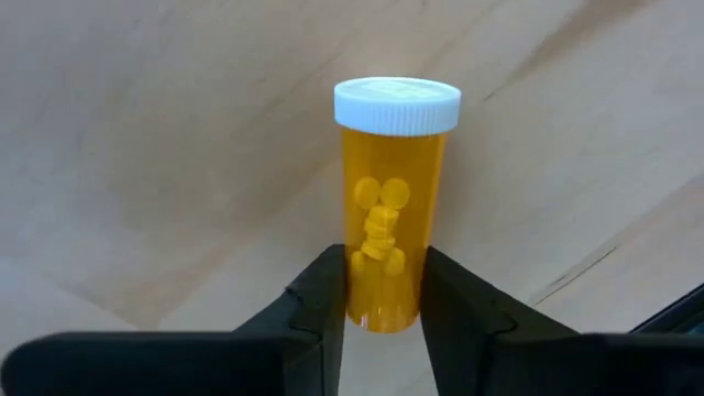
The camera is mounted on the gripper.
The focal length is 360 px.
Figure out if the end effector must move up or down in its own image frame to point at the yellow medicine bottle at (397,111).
Up.

